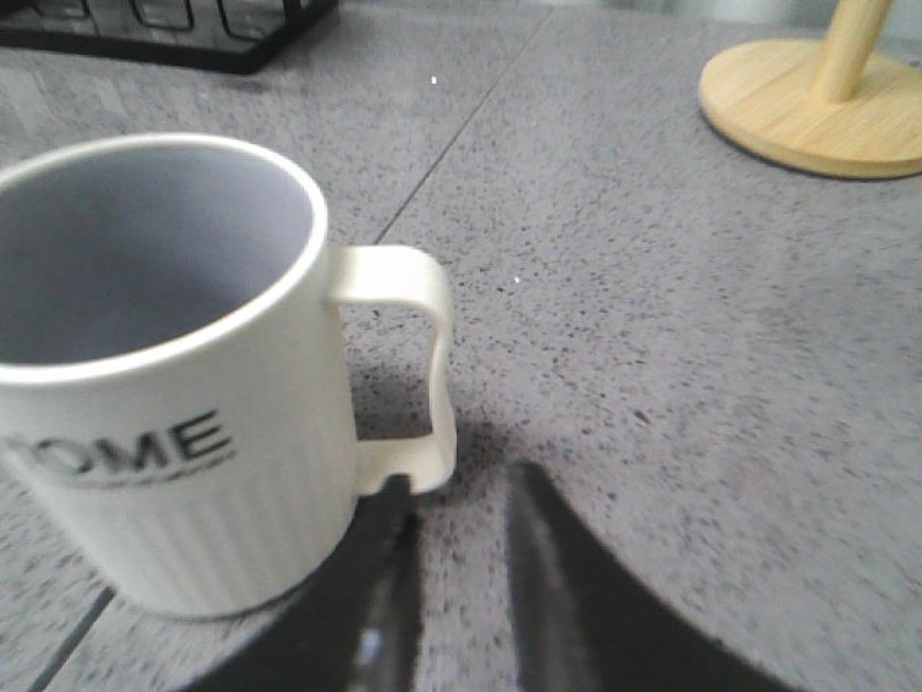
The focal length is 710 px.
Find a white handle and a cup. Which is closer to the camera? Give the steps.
White handle: pixel (398, 274), depth: about 14.8 cm
Cup: pixel (177, 424), depth: about 12.7 cm
Compare the depths: 12.7 < 14.8
Answer: cup
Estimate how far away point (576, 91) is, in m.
0.401
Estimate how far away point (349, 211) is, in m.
0.317
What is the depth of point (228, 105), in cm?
39.2
